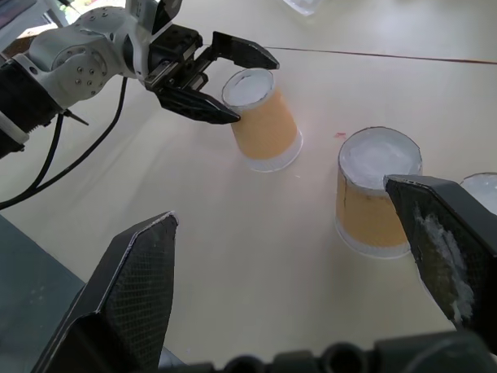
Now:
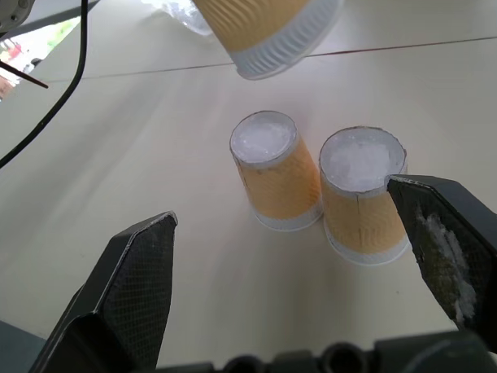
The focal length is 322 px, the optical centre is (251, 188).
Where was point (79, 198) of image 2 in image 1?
[160, 183]
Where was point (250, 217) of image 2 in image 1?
[332, 249]
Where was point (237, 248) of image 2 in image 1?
[313, 279]
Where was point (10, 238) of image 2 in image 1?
[94, 207]
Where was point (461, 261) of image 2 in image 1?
on the gripper
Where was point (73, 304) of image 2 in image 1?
on the gripper
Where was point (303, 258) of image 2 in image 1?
[384, 310]
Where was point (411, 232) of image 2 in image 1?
on the gripper
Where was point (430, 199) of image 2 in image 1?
on the gripper
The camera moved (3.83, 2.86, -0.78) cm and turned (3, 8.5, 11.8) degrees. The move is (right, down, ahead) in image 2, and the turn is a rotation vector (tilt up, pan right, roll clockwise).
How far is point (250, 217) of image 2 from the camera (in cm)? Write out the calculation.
Same point in image 1: (332, 249)
Lens distortion: small
Corrected for the turn = (332, 249) rotated by (-3, -8.5, -11.8) degrees = (296, 252)
Disparity in x = 296 − 250 = 46 px
Pixels from centre = 296 − 251 = 45 px
Depth = (focal length × move right − pixels from centre × move ahead) / disparity = (322 × 3.83 − 45 × (-0.78)) / 46 = (1233.26 − (-35.1)) / 46 = 1268.36 / 46 = 27.6 cm
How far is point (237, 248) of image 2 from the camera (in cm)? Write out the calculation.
Same point in image 1: (313, 279)
Lens distortion: small
Corrected for the turn = (313, 279) rotated by (-3, -8.5, -11.8) degrees = (284, 285)
Disparity in x = 284 − 237 = 47 px
Pixels from centre = 284 − 251 = 33 px
Depth = (focal length × move right − pixels from centre × move ahead) / disparity = (322 × 3.83 − 33 × (-0.78)) / 47 = (1233.26 − (-25.74)) / 47 = 1259 / 47 = 26.8 cm
